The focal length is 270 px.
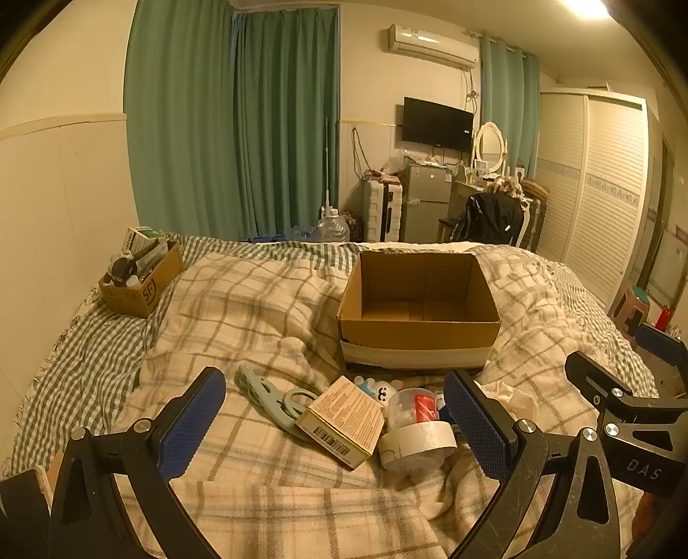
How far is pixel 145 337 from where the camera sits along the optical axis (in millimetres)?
387

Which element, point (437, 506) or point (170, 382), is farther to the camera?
point (170, 382)

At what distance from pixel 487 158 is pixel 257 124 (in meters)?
1.993

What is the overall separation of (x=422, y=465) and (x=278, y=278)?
0.363m

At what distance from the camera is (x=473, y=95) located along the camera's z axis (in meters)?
1.597

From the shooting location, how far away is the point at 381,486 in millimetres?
182

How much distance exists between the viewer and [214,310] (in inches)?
13.71

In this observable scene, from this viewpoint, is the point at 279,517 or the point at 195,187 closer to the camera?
the point at 279,517

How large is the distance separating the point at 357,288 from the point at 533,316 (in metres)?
0.299

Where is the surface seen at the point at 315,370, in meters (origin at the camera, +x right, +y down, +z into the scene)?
(-0.022, 0.092, 0.304)

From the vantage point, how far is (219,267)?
16.92 inches

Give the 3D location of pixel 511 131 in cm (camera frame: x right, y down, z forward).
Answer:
(164.8, -150.5, 170.5)

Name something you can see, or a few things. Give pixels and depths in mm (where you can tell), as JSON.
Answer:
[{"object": "red label", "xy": [426, 408], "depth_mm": 222}, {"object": "tan carton", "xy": [344, 419], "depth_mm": 207}, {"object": "smaller cardboard box", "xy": [142, 280], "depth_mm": 438}, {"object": "tape roll", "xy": [417, 443], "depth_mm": 188}, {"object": "empty open cardboard box", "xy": [419, 318]}]

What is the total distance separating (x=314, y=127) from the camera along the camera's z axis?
69.93 inches

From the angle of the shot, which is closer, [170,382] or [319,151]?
[170,382]

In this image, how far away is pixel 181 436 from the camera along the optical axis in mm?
64

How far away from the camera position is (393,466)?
19.7 cm

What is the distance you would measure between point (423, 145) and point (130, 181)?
208.7cm
